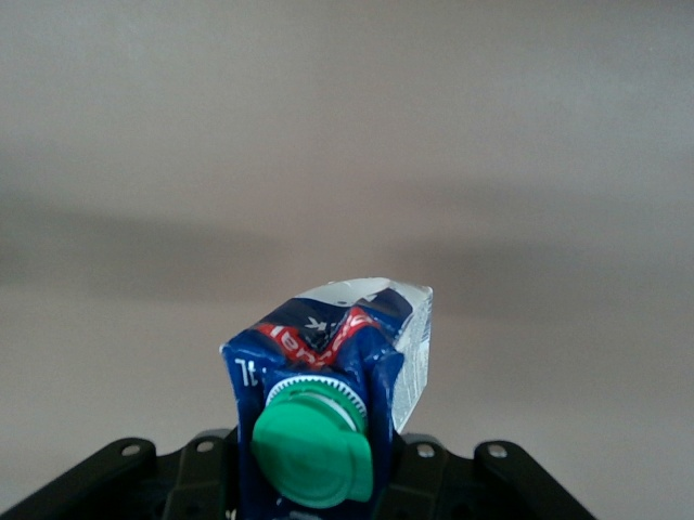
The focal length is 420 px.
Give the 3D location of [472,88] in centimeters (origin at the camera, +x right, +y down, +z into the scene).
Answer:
(13.3, -18.9, 45.4)

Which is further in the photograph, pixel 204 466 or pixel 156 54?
pixel 156 54

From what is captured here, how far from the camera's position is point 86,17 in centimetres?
42.0

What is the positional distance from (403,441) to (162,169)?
0.452 meters

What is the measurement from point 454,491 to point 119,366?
58.0 cm

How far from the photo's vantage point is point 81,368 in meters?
0.564

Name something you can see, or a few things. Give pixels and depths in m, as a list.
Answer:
- green cap [315, 449]: 0.110 m

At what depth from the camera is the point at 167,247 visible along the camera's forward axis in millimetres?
508

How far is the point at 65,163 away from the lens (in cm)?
46.9

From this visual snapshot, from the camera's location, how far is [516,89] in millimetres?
456

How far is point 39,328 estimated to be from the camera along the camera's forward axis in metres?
0.540

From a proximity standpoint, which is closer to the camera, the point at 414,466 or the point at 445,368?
the point at 414,466

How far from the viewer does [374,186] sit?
48.9 cm

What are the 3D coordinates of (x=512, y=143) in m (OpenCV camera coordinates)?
(0.185, -0.135, 0.476)

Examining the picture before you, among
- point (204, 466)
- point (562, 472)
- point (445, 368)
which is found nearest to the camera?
point (204, 466)

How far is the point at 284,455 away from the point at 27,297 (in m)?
0.566

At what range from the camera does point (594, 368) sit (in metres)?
0.590

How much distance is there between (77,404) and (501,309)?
59.9 cm
